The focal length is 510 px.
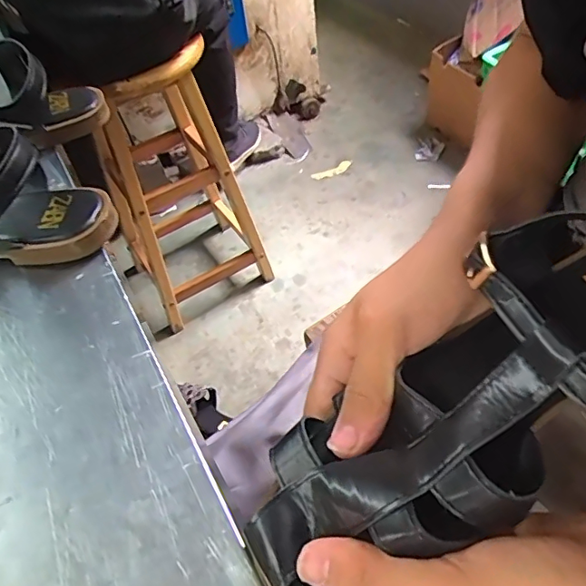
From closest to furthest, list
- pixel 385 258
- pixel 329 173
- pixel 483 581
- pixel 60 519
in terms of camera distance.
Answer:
1. pixel 483 581
2. pixel 60 519
3. pixel 385 258
4. pixel 329 173

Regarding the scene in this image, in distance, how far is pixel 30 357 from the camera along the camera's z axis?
31.6 cm

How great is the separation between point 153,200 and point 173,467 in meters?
0.893

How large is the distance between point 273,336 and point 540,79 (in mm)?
954

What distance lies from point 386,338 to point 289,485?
0.079 m

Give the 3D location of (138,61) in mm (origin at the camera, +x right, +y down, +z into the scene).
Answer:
(-242, -362, 804)

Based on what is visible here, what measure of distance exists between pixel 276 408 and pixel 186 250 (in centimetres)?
109.0

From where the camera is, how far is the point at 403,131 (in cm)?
173.8

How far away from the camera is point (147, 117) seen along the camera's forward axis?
1.531 meters

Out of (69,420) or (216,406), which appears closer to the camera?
(69,420)

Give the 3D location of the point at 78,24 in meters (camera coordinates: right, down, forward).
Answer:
(-0.315, -0.394, 0.757)

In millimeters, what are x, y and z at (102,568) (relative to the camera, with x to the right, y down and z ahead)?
(-87, 126, 235)

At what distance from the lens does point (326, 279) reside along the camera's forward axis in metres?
1.357

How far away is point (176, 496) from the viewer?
25.1 centimetres

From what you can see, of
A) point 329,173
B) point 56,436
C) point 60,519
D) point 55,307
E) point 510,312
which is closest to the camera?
point 510,312

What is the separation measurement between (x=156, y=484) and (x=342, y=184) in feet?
4.573

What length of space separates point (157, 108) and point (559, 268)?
1.472m

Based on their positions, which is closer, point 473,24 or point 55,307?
point 55,307

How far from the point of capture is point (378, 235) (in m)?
1.429

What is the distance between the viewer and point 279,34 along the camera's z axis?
157.4cm

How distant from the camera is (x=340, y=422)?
245 millimetres

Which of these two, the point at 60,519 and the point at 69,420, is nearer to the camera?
the point at 60,519

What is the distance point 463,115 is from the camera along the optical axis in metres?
1.656
